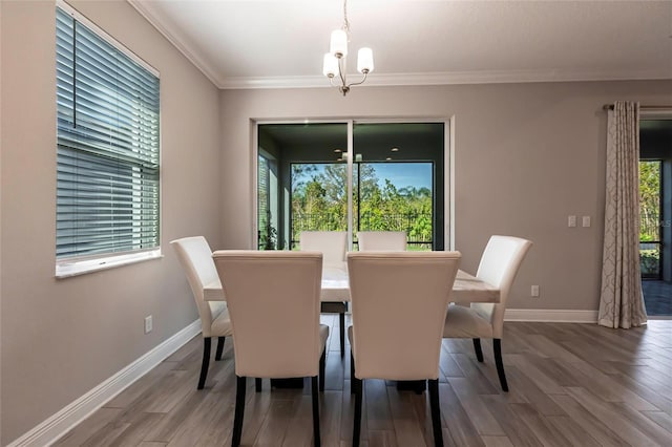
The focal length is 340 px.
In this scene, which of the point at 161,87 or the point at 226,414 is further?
the point at 161,87

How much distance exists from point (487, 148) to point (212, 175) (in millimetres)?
2997

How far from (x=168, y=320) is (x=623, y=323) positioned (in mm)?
4298

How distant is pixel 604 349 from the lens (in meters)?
2.88

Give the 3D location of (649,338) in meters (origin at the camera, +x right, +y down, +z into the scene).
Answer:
(2.89, 1.06, 3.16)

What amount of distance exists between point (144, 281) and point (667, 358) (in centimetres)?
405

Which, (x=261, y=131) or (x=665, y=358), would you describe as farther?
(x=261, y=131)

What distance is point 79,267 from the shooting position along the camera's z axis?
1.89m

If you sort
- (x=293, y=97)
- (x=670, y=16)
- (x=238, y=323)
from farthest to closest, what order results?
1. (x=293, y=97)
2. (x=670, y=16)
3. (x=238, y=323)

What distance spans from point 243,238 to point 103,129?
204cm

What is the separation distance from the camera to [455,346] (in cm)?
296

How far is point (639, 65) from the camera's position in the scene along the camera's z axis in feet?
11.4

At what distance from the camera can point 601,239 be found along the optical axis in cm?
364

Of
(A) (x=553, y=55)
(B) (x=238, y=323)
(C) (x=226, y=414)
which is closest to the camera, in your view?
(B) (x=238, y=323)

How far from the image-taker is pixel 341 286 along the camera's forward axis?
1884 millimetres

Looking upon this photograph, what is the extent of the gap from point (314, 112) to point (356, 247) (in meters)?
1.62

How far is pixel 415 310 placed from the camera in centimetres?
153

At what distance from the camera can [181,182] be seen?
2.99 metres

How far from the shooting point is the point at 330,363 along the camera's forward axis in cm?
262

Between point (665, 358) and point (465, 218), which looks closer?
point (665, 358)

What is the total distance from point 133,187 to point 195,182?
0.89 m

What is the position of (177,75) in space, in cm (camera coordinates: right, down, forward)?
(-137, -128, 296)

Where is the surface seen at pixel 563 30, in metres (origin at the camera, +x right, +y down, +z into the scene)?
(1.87, -1.58, 2.82)
